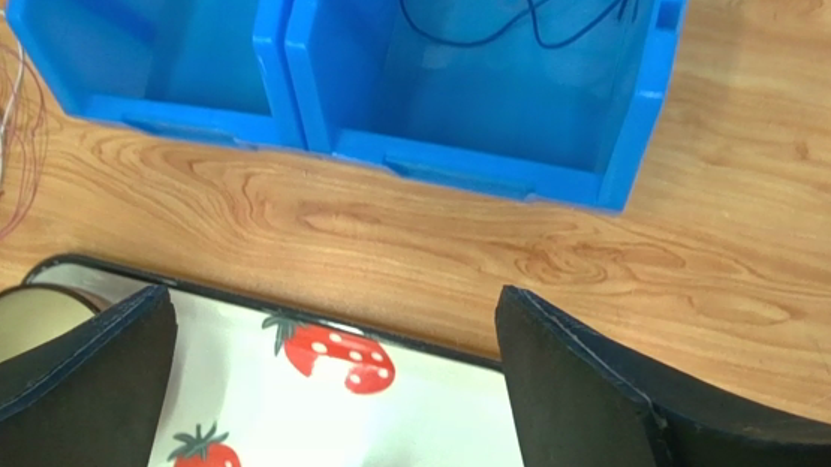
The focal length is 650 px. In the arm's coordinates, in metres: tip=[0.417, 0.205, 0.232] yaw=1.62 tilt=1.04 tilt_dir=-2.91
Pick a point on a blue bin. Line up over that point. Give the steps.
Blue bin: pixel (493, 95)
Where the gripper would land: (453, 304)
Error right in the image ≈ 0.027 m
Error up in the image ≈ 0.116 m
Image right, in the arm's axes = (cos(yaw), sin(yaw)) = (cos(1.62), sin(1.62)) = (-0.049, 0.999)
Image up, in the arm's axes = (-sin(yaw), cos(yaw)) = (-0.999, -0.049)
Move = error right * image right + error up * image up = 0.027 * (-0.049, 0.999) + 0.116 * (-0.999, -0.049) = (-0.117, 0.021) m
Goal = tip + move = (0.417, 0.205) + (-0.117, 0.021) = (0.300, 0.226) m
Length of the move = sqrt((-0.117)^2 + 0.021^2) = 0.119 m
Already lined up (within 0.02 m)? 0.119 >= 0.02, so no
